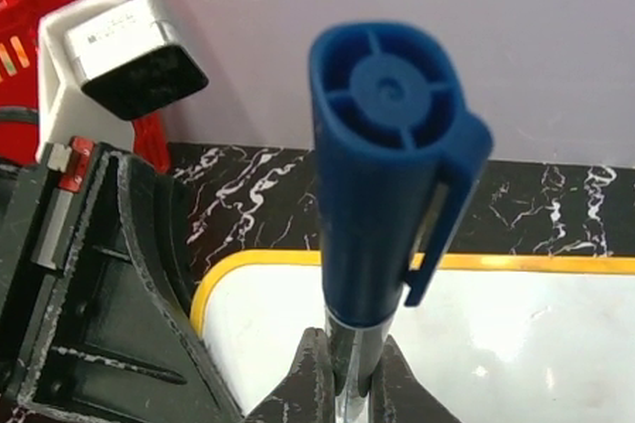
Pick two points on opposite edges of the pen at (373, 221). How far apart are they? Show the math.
Actual span: about 1.6 cm
Opposite edges: (320, 225), (461, 216)
Span in pixels = sqrt((461 - 320)^2 + (225 - 216)^2) = 141 px
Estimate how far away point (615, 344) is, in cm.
18.6
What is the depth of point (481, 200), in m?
0.543
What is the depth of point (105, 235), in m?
0.208
